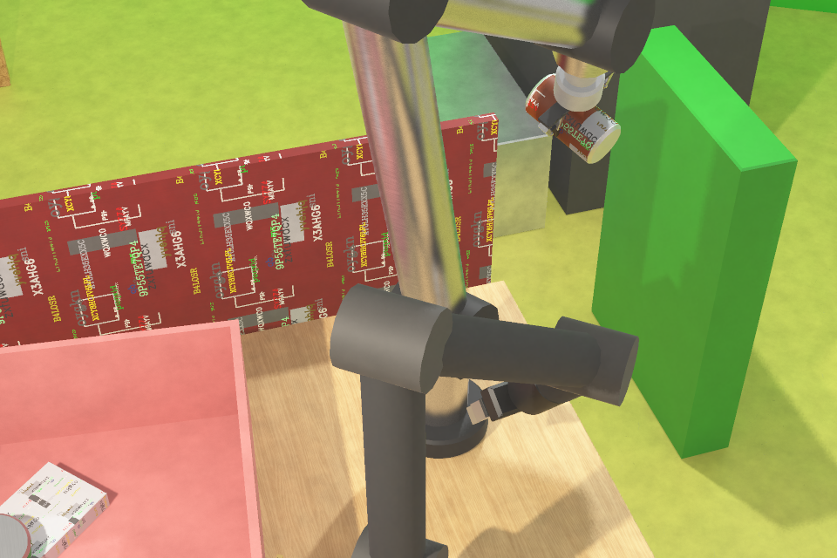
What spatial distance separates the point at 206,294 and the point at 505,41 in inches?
83.43

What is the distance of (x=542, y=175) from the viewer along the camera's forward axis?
342.0cm

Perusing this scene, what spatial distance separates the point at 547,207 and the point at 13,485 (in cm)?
222.2

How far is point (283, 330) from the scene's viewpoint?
1.876 m

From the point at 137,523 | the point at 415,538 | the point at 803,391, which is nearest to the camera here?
the point at 415,538

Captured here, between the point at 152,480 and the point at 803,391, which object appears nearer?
the point at 152,480

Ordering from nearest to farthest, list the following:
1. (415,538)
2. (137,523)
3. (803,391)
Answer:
(415,538) → (137,523) → (803,391)

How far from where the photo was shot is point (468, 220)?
1.971 metres

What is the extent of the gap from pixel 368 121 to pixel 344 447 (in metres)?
0.561

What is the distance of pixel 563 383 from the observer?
4.302ft

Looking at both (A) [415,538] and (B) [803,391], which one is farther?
(B) [803,391]

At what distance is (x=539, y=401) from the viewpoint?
1.434 metres

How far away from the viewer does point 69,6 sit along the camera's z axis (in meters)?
4.504

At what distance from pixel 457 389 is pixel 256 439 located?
0.949 feet

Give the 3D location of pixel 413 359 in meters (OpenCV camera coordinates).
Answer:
(-0.004, 0.069, 1.074)

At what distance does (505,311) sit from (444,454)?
30.9 cm

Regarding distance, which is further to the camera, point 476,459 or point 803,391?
point 803,391

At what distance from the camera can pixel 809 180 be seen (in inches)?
146.43

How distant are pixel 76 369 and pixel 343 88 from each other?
101.42 inches

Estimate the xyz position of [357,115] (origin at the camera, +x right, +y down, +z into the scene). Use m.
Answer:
(-0.195, -0.518, 3.978)

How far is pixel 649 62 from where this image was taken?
265.4 centimetres

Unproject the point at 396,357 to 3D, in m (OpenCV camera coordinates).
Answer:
(-0.019, 0.068, 1.079)

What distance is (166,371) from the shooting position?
166.8 cm
